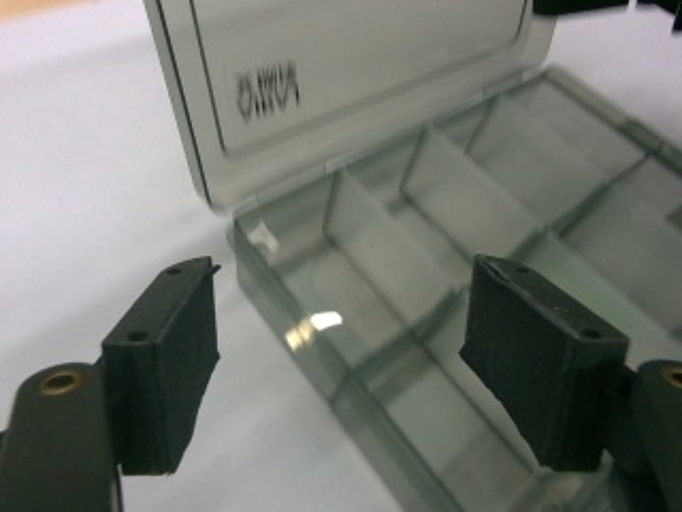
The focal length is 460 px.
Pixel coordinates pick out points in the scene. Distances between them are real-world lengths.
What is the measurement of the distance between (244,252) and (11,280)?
0.311 ft

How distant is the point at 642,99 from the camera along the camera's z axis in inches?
12.75

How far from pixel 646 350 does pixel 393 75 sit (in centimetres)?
14.0

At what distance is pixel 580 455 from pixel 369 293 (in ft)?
0.401

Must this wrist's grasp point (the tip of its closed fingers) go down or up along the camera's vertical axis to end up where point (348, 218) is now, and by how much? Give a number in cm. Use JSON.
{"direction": "up", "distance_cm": 2.2}

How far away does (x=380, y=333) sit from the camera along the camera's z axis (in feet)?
0.609

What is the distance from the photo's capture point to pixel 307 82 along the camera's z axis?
16.9 cm

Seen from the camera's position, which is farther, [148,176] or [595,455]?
[148,176]

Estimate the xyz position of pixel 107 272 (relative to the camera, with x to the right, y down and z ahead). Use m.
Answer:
(-0.092, 0.006, 0.176)

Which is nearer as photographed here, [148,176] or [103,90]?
[148,176]

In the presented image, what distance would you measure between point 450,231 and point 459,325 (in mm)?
59

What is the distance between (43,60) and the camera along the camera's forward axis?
0.233 meters

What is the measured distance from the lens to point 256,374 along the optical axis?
167mm

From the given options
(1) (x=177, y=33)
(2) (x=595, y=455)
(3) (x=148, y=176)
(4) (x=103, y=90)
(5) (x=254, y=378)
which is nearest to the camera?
(2) (x=595, y=455)

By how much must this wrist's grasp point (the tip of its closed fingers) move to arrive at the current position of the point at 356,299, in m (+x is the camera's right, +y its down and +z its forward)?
(0.005, 0.011, 0.078)

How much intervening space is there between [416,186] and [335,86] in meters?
0.062

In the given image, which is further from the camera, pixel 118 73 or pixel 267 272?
pixel 118 73

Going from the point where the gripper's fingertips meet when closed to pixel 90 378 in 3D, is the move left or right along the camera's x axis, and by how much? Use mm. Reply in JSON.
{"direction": "left", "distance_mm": 36}

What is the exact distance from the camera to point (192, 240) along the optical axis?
0.630 feet

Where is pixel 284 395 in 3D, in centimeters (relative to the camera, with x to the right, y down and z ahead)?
(-2.0, 5.0, 16.4)

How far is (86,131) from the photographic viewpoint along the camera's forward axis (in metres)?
0.213

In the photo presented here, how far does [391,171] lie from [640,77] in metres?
0.245

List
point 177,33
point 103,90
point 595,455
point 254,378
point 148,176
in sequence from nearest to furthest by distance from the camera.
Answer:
point 595,455 → point 177,33 → point 254,378 → point 148,176 → point 103,90

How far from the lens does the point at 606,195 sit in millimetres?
201

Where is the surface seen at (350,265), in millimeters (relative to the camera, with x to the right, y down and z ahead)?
(4, 4, 199)

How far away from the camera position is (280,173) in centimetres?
17.2

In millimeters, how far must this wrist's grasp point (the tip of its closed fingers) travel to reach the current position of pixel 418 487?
58
